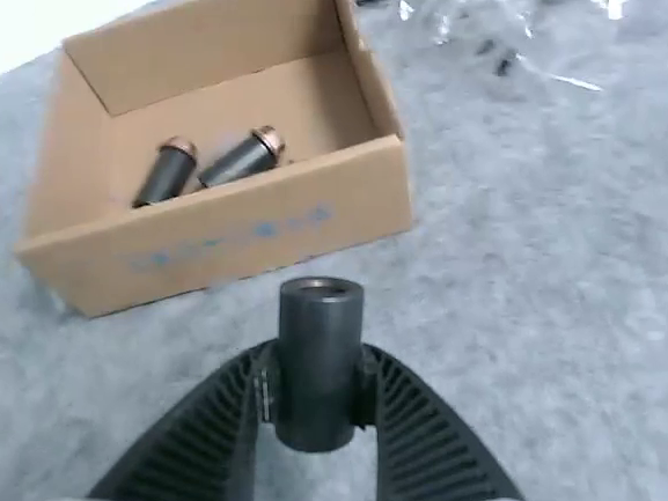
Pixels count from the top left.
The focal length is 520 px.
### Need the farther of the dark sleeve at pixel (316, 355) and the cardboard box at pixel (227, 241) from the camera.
the cardboard box

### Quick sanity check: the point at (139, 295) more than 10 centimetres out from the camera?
yes

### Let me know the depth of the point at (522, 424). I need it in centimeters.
roughly 17 centimetres

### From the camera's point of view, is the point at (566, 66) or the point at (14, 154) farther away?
the point at (14, 154)

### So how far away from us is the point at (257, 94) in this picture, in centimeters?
roughly 30 centimetres

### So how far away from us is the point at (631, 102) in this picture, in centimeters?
roughly 24 centimetres

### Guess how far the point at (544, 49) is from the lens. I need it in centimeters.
roughly 27 centimetres

